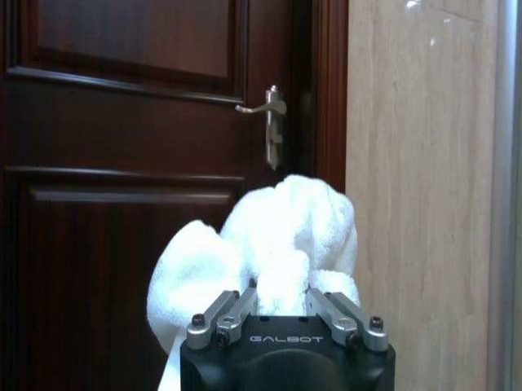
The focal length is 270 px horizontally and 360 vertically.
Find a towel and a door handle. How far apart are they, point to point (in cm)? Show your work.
Towel: pixel (287, 236), depth ≈ 20.3 cm
Door handle: pixel (274, 107), depth ≈ 63.1 cm
Offset across the image ≈ 18.3 cm
Depth offset = 63.1 - 20.3 = 42.8 cm
Distance = √(offset across the image² + depth offset²) = √(18.3² + 42.8²) = 46.5 cm
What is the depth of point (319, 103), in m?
0.567
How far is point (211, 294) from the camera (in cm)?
19.7
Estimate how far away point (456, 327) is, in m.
0.705
